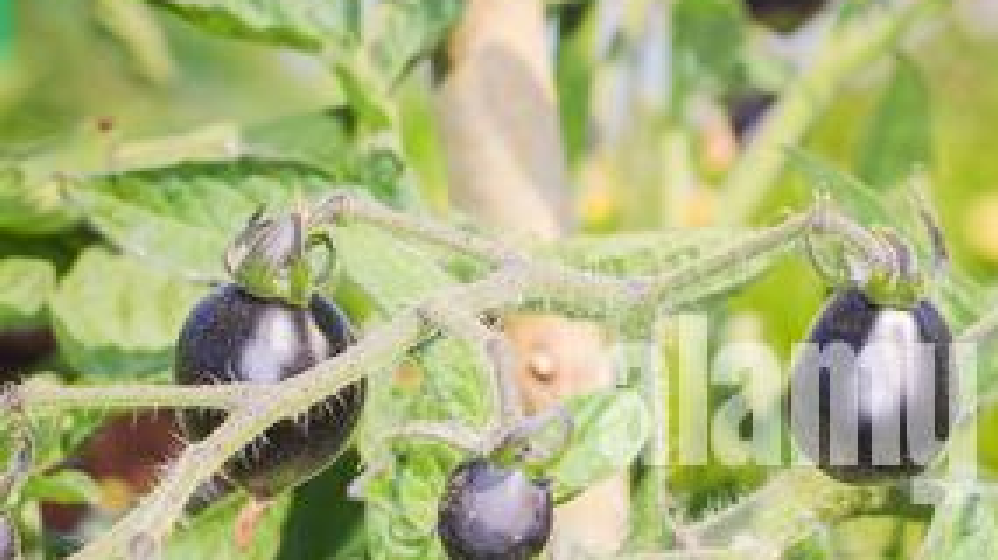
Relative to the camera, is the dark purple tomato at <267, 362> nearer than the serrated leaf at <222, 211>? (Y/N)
Y
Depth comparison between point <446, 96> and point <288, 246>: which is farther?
Point <446, 96>
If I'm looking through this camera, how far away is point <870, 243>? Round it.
~23 inches
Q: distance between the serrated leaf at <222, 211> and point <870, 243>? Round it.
~7 inches
